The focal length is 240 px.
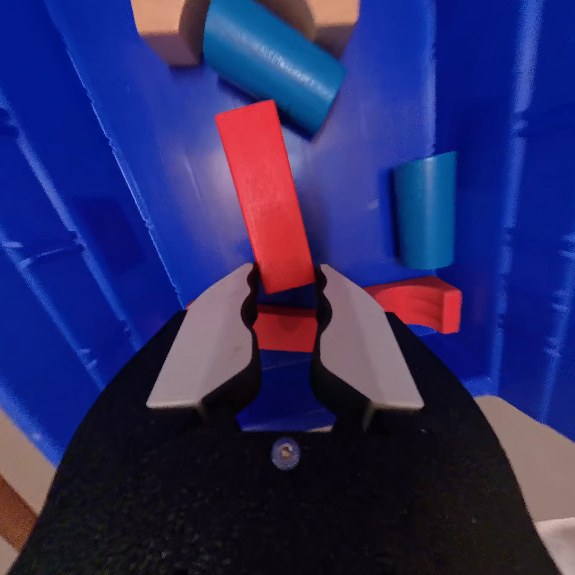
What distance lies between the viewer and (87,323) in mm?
106

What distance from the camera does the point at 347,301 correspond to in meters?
0.097

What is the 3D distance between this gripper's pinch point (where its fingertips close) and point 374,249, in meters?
0.066

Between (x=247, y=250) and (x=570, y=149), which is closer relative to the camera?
(x=570, y=149)

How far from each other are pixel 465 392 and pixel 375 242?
0.117 meters

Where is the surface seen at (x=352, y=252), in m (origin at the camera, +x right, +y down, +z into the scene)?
(0.045, -0.024, 0.166)

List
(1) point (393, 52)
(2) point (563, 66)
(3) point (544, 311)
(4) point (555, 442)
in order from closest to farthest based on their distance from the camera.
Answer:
(2) point (563, 66), (3) point (544, 311), (1) point (393, 52), (4) point (555, 442)

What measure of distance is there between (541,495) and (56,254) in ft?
1.604

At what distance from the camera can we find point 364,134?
14.0cm

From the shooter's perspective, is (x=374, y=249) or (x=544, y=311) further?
(x=374, y=249)

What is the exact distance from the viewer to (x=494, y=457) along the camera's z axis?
0.052m

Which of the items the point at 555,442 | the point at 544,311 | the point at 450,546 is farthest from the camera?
the point at 555,442

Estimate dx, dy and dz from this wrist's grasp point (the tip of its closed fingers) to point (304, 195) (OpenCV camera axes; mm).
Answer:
(11, -47, 9)

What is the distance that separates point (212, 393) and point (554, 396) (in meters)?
0.155

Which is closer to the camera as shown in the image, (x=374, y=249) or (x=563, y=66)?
(x=563, y=66)

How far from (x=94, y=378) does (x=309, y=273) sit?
0.110m

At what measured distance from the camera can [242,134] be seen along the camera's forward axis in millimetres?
113

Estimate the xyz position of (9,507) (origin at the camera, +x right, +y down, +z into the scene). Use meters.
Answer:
(-0.286, 0.226, 0.248)

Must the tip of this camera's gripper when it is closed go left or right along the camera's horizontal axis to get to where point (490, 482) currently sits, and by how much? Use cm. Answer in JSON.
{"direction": "right", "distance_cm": 4.1}

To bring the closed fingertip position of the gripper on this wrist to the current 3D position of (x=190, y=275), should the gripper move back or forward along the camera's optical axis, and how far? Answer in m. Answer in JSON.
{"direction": "forward", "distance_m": 0.026}

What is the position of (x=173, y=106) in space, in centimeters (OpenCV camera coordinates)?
(-6.3, -10.0, 13.3)

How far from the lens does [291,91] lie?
109mm

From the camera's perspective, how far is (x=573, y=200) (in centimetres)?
8.7

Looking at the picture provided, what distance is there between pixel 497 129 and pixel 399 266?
86 millimetres

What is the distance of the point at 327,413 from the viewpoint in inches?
6.12

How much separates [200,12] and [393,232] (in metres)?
0.149

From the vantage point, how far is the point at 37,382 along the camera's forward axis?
0.280ft
